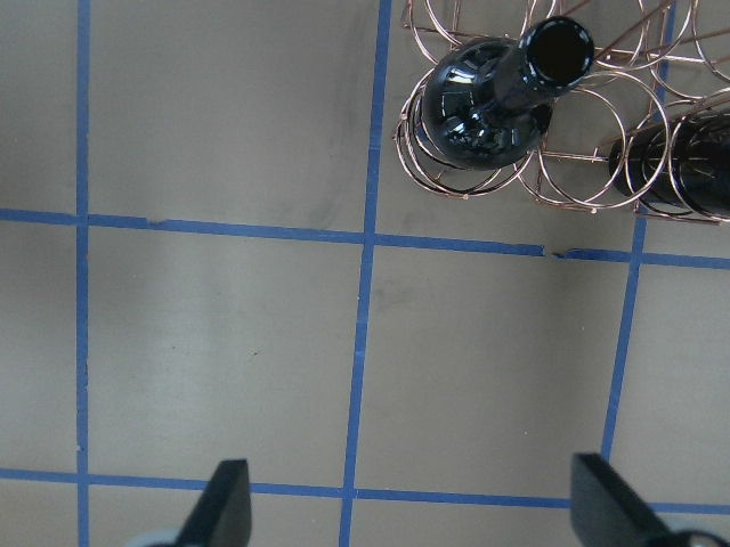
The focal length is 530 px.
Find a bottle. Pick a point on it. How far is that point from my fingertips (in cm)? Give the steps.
Where the fingertips would meet: at (407, 468), depth ≈ 16.0 cm
Bottle: at (491, 94), depth ≈ 24.7 cm
Forward = object depth - fingertip depth = 24.7 - 16.0 = 8.7 cm
Right of the fingertips ≈ 4.5 cm
Down from the fingertips ≈ -14.3 cm
Total distance = sqrt(forward^2 + right^2 + down^2) = sqrt(8.7^2 + 4.5^2 + (-14.3)^2) = 17.3 cm
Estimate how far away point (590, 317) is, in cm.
47.3
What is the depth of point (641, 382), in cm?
48.4
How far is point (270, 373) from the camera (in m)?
0.474
